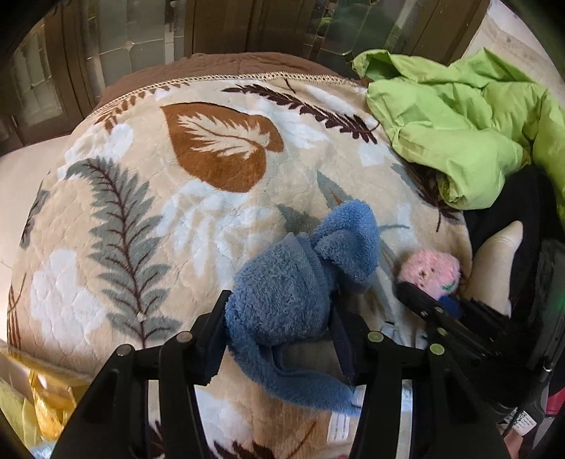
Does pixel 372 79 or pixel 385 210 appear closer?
pixel 385 210

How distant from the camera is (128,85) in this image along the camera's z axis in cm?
21.9

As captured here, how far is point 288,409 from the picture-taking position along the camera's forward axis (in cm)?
11.6

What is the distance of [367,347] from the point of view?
70 millimetres

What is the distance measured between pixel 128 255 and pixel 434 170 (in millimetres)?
364

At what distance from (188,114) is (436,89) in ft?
1.260

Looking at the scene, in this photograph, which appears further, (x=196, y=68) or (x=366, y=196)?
(x=196, y=68)

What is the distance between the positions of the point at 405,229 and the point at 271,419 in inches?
8.59

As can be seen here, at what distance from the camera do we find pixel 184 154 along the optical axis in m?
0.177

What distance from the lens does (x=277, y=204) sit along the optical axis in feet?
0.583

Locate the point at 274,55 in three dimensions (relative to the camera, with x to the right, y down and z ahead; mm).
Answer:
(-10, -309, 270)

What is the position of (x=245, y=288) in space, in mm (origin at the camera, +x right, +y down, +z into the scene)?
(-16, 23, 99)

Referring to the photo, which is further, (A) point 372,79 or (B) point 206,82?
(A) point 372,79

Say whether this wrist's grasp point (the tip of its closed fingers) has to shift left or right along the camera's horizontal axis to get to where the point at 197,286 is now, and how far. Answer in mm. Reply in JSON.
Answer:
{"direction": "left", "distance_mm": 56}

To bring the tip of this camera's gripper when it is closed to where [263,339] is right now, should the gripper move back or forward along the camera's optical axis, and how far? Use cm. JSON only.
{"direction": "back", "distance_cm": 3.6}

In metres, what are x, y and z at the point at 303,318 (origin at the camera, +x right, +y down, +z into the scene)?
(0.011, 0.036, 0.094)

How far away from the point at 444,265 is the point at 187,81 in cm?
37.7

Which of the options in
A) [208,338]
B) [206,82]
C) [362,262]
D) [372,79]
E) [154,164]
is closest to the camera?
[208,338]

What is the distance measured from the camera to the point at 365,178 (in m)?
0.225

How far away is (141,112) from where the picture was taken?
190 mm

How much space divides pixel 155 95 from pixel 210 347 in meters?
0.299

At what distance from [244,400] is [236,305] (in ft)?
0.255

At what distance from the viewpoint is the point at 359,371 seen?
0.199 feet

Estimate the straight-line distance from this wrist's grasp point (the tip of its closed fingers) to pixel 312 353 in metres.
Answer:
0.052

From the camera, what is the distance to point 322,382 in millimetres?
96

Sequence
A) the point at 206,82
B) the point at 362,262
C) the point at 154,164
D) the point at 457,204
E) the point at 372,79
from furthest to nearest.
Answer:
the point at 372,79 → the point at 206,82 → the point at 457,204 → the point at 154,164 → the point at 362,262

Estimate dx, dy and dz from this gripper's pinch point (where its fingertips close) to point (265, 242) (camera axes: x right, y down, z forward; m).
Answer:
(-0.011, -0.032, 0.030)
